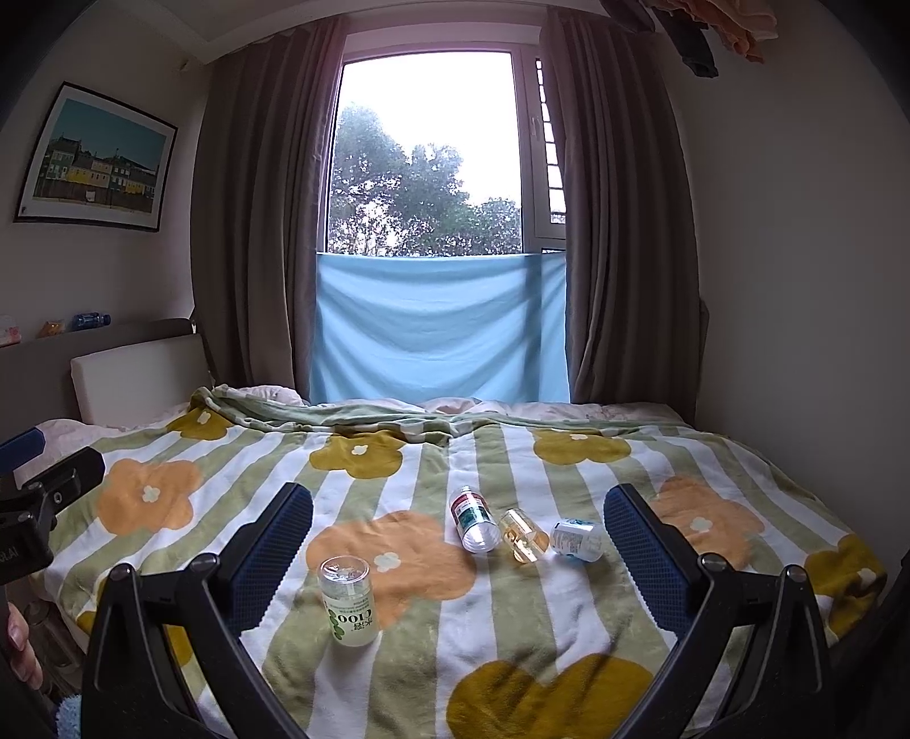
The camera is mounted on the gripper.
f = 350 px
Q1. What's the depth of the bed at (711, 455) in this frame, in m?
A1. The depth is 0.640 m.

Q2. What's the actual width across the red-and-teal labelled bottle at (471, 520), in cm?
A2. It measures about 5.7 cm.

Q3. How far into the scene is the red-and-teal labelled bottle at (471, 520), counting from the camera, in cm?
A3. Its depth is about 50.8 cm.

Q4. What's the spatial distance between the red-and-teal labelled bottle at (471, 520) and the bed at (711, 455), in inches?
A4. approx 23.3 in

